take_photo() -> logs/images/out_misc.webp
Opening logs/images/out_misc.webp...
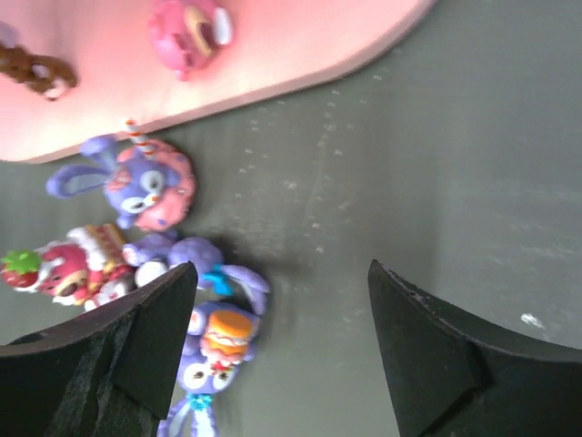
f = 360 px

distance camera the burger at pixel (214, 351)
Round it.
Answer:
8 in
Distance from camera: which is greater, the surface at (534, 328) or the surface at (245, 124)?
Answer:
The surface at (245, 124)
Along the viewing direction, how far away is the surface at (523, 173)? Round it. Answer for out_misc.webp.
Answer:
7 in
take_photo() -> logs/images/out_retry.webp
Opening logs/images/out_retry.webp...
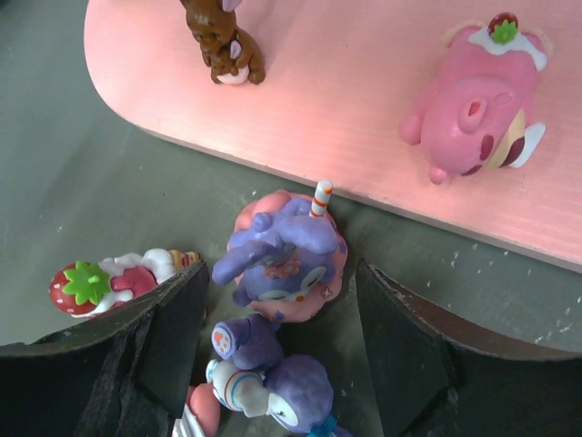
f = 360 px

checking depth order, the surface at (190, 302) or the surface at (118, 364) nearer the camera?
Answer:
The surface at (118, 364)
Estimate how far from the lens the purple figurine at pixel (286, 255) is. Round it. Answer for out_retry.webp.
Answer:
5 in
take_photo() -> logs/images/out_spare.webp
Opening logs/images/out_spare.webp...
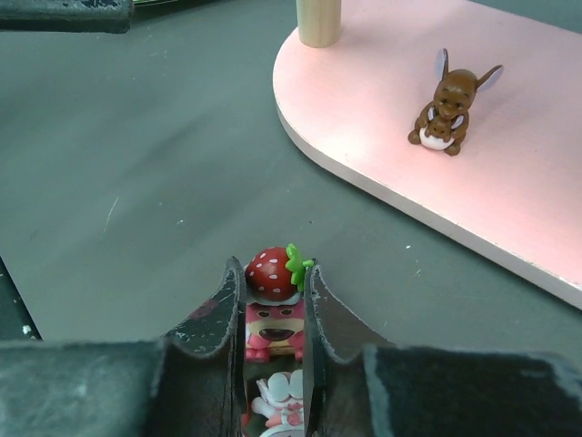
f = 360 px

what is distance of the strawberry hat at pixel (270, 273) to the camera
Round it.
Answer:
5 in
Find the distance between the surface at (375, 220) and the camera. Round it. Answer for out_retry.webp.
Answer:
7 in
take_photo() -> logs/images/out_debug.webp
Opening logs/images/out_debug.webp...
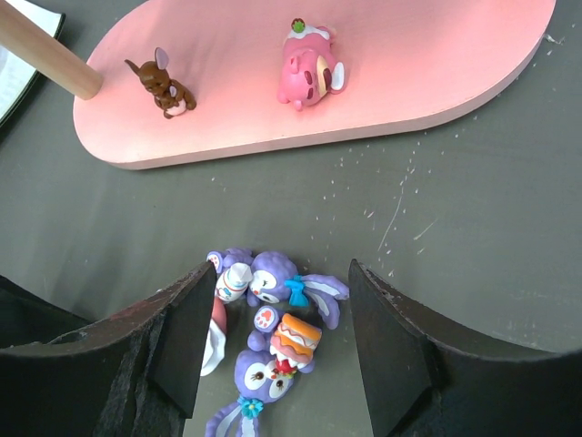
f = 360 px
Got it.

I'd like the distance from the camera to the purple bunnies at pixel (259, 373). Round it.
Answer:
8 in
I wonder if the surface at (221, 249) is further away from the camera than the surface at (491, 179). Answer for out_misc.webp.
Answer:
Yes
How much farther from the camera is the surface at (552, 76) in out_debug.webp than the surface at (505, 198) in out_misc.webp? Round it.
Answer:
2 in
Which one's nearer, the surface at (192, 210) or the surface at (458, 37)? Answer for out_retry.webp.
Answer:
The surface at (458, 37)
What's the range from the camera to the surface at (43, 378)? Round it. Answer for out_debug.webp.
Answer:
2 in
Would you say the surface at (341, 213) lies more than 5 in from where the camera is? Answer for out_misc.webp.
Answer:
Yes
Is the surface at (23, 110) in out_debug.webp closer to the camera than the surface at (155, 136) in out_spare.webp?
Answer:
No
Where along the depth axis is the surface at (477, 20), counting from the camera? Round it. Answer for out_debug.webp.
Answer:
9 in
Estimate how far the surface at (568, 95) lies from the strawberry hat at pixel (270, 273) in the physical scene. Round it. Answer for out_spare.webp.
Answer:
9 in
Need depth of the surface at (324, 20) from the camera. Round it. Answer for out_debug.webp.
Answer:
10 in
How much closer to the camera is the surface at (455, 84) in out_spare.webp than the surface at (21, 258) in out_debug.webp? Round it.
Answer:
7 in
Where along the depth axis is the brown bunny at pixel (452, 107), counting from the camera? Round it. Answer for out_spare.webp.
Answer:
7 in
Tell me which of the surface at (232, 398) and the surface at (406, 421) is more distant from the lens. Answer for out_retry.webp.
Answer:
The surface at (232, 398)
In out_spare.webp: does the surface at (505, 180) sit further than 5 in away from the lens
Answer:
Yes
